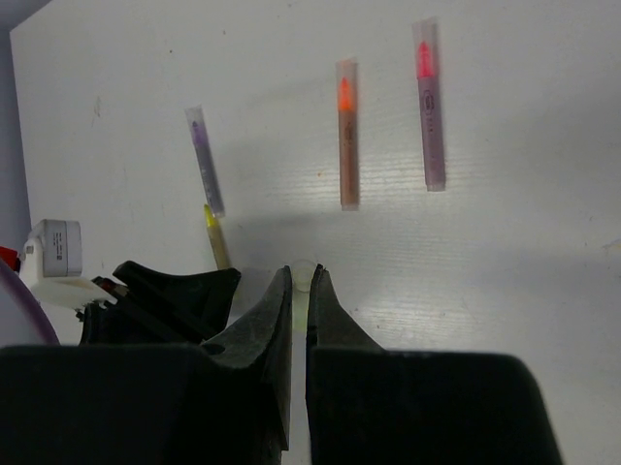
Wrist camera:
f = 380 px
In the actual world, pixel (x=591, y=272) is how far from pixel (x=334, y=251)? roughly 0.184m
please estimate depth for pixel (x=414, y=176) roughly 0.287m
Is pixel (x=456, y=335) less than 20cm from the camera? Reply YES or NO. NO
